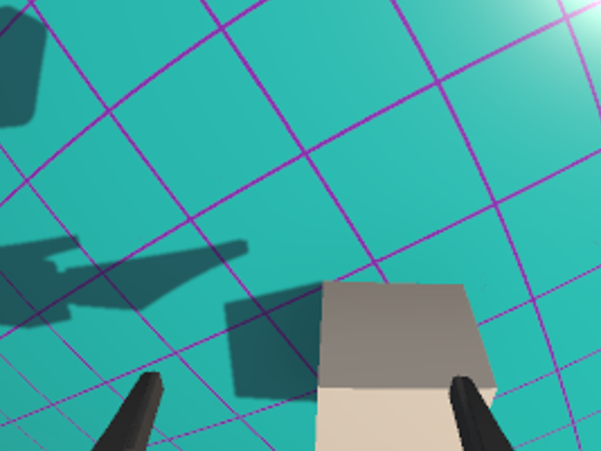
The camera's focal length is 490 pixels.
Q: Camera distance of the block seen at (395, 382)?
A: ~5.8 inches
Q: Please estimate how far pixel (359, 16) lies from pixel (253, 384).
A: ~6.7 inches
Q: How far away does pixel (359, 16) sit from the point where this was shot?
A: ~5.8 inches
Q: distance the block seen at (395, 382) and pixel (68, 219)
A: ~5.7 inches
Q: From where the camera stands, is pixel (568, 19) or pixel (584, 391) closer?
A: Pixel (568, 19)
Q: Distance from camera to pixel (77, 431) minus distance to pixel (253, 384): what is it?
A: ~1.4 inches
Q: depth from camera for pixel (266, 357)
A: ~8.6 inches
